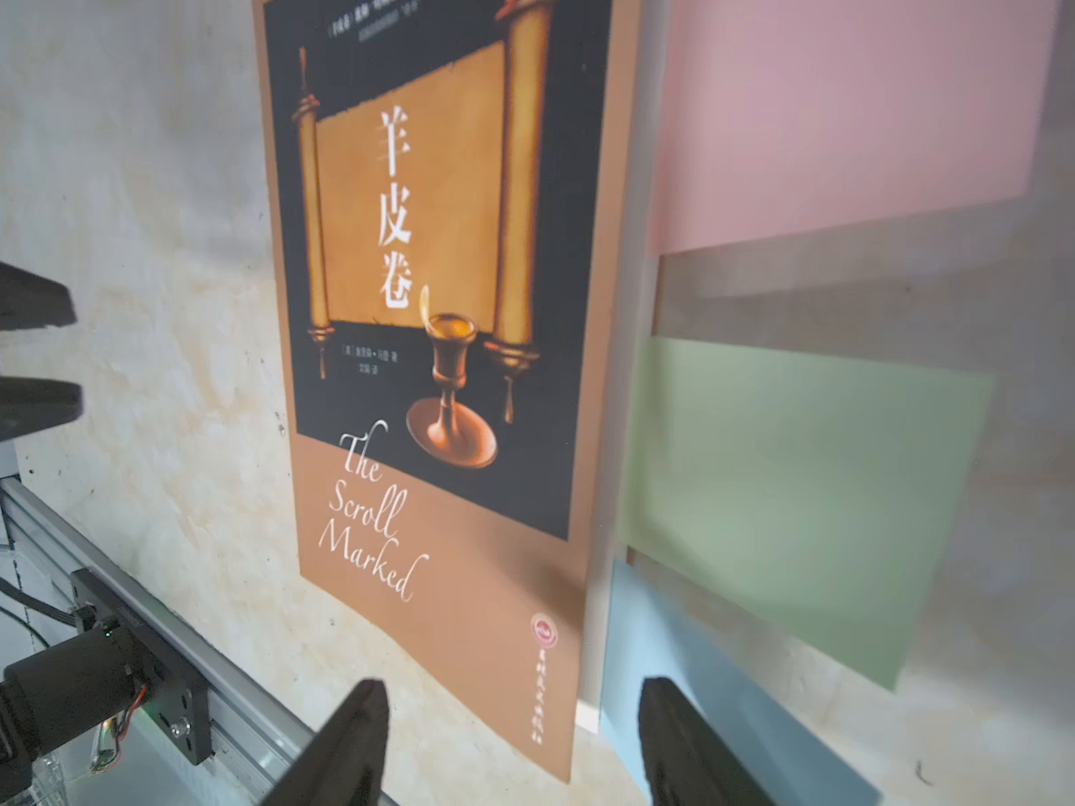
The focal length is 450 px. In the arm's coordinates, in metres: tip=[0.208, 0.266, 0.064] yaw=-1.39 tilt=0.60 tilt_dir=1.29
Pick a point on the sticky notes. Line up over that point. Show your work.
Sticky notes: pixel (801, 502)
Spot straight below the gripper: (578, 597)
Offset right in the image ≈ 0.047 m
Offset up in the image ≈ 0.030 m
Image right, in the arm's axes = (cos(yaw), sin(yaw)) = (cos(-1.39), sin(-1.39)) = (0.180, -0.984)
Image up, in the arm's axes = (-sin(yaw), cos(yaw)) = (0.984, 0.180)
Move = offset right * image right + offset up * image up = 0.047 * (0.180, -0.984) + 0.030 * (0.984, 0.180) = (0.038, -0.041) m
New position = tip + move = (0.208, 0.266) + (0.038, -0.041) = (0.246, 0.225) m
Length of the move = sqrt(0.038^2 + (-0.041)^2) = 0.056 m
Lined up before moving (within 0.02 m)? 0.056 >= 0.02, so no
